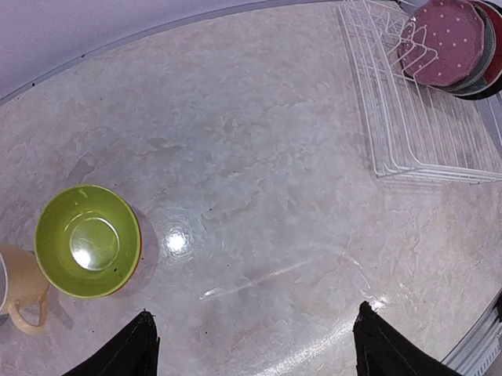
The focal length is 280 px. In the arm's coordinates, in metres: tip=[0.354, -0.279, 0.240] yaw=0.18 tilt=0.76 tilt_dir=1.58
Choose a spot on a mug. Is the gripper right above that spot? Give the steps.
Mug: pixel (23, 282)
Going straight down, the gripper lands at: (224, 288)
Offset right in the image: about -0.220 m
Offset up in the image: about -0.006 m (measured in the arm's xy plane; from this camera angle, the point appears above the landing spot)
Image right, in the arm's axes = (cos(yaw), sin(yaw)) = (cos(0.18), sin(0.18)) = (0.984, 0.179)
Image up, in the arm's axes = (-sin(yaw), cos(yaw)) = (-0.179, 0.984)
Move = offset right * image right + offset up * image up = -0.220 * (0.984, 0.179) + (-0.006) * (-0.179, 0.984) = (-0.215, -0.045) m
Target = tip + move = (0.354, -0.279) + (-0.215, -0.045) = (0.139, -0.324) m
Length of the move = sqrt((-0.215)^2 + (-0.045)^2) = 0.220 m
Lined up (within 0.02 m)? 0.220 >= 0.02, so no
